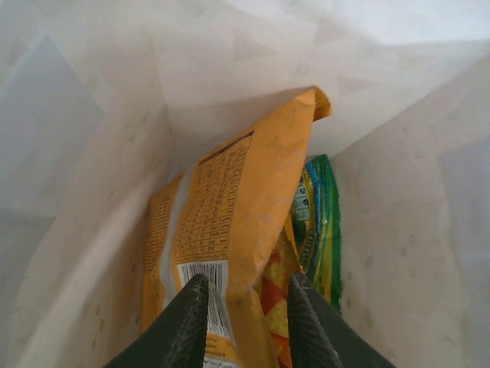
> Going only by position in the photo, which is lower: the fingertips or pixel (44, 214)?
The fingertips are lower in the photo.
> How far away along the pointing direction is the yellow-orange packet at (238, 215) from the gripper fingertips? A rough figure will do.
1 inch.
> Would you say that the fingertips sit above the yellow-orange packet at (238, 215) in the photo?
No.
